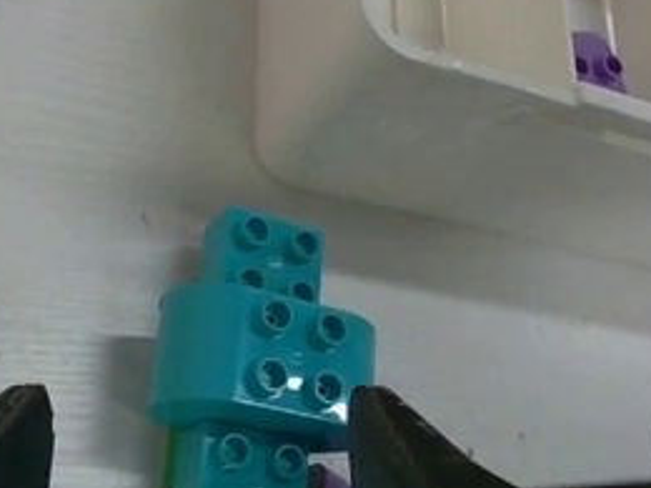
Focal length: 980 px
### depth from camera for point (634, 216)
About 346 millimeters.

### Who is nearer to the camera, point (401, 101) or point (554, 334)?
Point (401, 101).

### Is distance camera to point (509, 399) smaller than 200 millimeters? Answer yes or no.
No.

